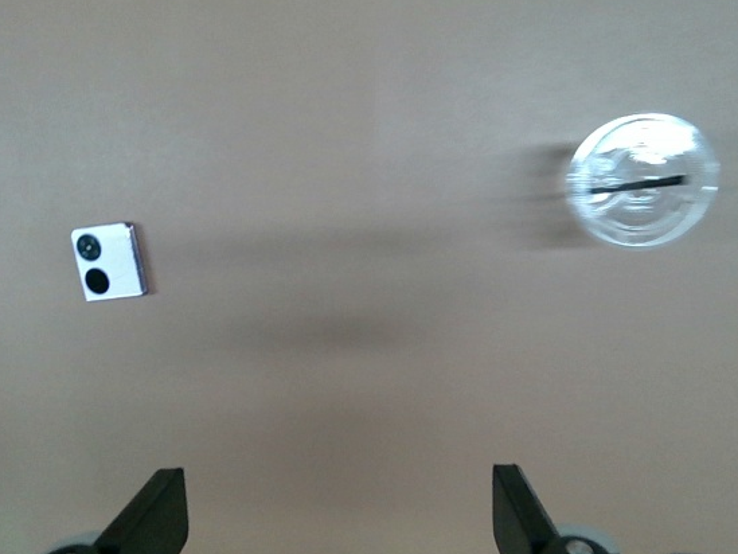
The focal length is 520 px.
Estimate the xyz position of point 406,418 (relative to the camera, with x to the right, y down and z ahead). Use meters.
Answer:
(0.043, 0.163, 0.594)

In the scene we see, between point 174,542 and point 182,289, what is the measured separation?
1.651ft

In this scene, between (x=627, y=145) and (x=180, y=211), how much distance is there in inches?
17.90

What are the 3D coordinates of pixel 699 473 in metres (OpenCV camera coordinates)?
(0.355, 0.211, 0.545)

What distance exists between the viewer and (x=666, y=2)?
46.5 cm

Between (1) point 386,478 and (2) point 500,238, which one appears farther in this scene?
(1) point 386,478

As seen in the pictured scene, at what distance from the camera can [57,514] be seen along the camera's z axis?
2.356 ft

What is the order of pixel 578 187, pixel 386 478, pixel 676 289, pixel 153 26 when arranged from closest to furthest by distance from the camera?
pixel 578 187, pixel 676 289, pixel 153 26, pixel 386 478

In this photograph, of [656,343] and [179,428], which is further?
[179,428]

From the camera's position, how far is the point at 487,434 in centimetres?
58.0

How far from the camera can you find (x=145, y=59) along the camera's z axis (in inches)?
22.12

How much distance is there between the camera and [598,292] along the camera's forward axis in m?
0.53

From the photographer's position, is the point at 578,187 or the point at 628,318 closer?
the point at 578,187

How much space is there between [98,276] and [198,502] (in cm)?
31.4

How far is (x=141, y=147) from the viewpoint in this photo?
0.58 meters

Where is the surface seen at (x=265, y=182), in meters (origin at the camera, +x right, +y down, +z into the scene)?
(-0.112, -0.102, 0.566)

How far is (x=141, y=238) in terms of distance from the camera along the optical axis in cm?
60.4

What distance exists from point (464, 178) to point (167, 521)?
1.481 feet

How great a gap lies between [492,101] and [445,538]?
498mm

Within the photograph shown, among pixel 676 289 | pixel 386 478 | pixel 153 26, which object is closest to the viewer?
pixel 676 289

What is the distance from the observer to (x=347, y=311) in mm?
580

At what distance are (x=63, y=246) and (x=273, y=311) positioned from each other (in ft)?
0.89

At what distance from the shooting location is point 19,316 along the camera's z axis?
25.95 inches
